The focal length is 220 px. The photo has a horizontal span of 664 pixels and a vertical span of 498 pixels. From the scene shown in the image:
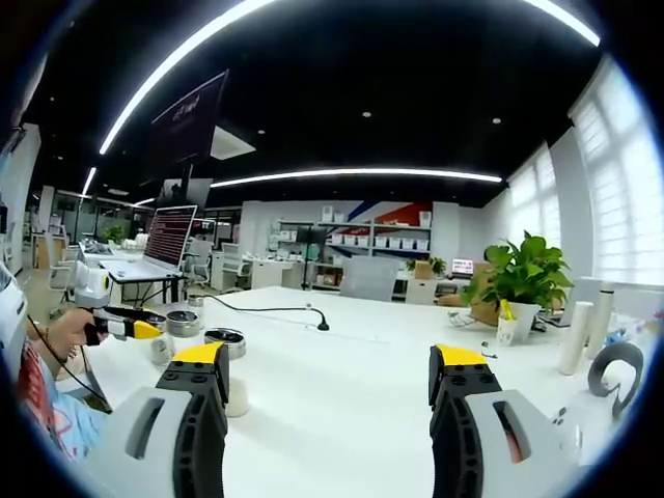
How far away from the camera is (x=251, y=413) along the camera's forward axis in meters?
0.228

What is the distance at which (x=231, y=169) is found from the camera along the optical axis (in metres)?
4.160

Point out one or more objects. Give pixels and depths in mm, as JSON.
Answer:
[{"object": "bottle", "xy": [238, 398], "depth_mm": 219}]

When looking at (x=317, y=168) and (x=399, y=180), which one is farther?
(x=399, y=180)

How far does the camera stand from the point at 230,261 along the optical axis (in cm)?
388.2

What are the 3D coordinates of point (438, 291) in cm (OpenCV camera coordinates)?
(151.6, 60.3, 276.0)

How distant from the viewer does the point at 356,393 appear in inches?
12.32

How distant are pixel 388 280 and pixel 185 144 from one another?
1.473m

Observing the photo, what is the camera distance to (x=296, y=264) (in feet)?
14.677

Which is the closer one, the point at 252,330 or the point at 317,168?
the point at 252,330

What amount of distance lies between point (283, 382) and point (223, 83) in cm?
88.0

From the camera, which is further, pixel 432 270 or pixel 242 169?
pixel 242 169

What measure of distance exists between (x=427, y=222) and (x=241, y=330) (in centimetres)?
523.5

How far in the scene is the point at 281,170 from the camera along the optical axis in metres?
4.252

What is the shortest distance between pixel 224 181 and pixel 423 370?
5.213 m

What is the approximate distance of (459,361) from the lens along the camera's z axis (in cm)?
8.0

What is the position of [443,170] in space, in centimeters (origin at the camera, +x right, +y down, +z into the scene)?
(190.3, -130.8, 315.4)

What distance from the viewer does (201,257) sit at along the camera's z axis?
2522 mm
